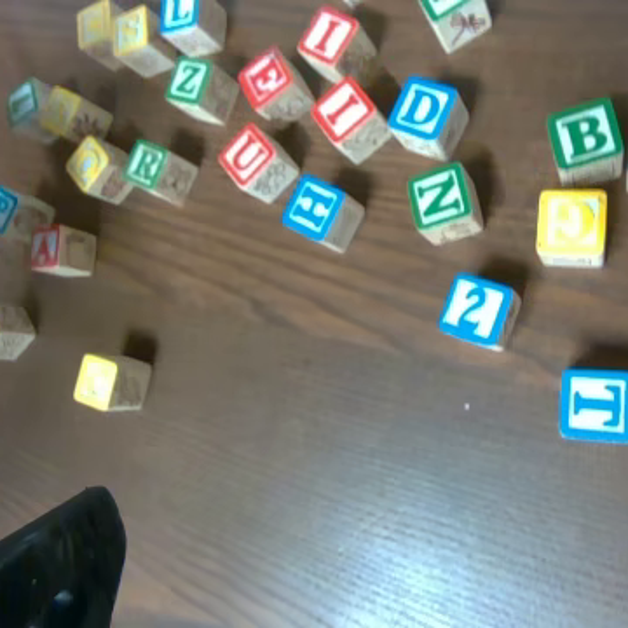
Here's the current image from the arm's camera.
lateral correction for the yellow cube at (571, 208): Right.
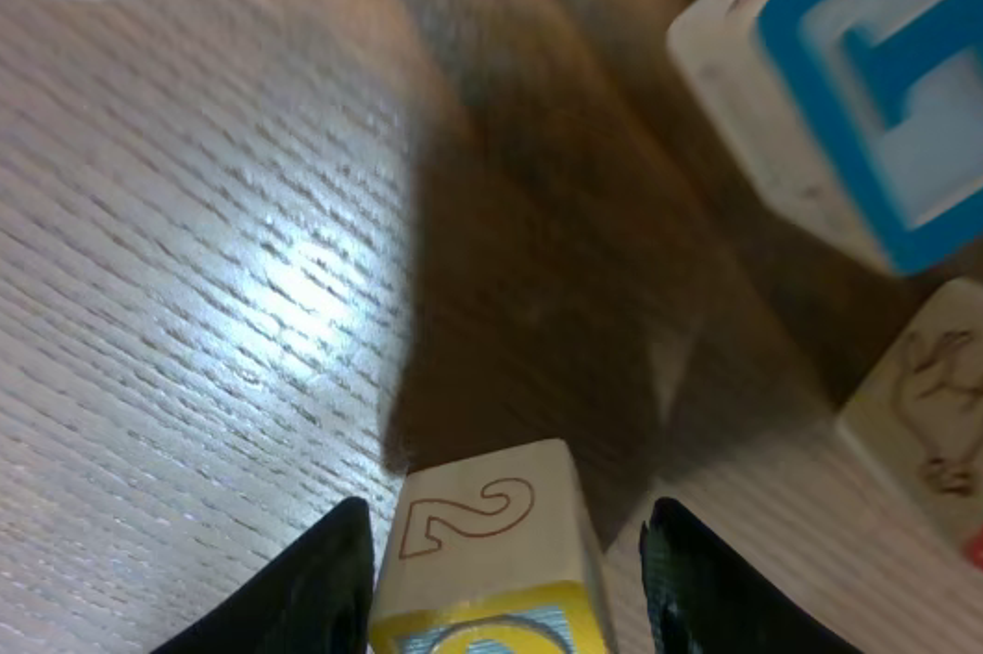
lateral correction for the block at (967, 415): Right.
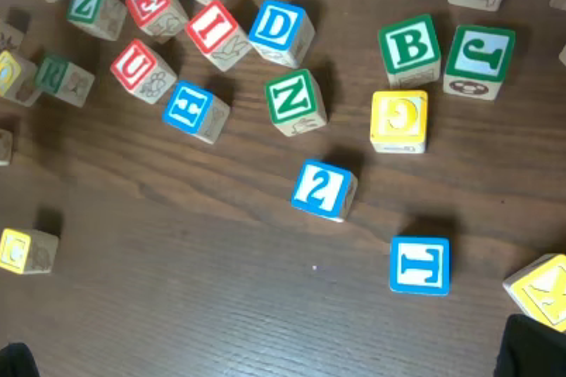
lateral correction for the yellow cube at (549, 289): Right.
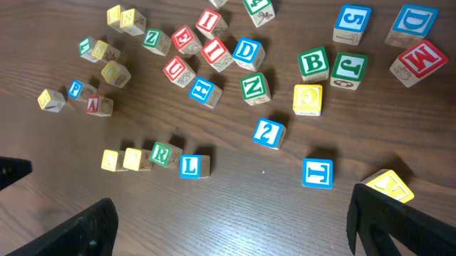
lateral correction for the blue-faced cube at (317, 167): Right.
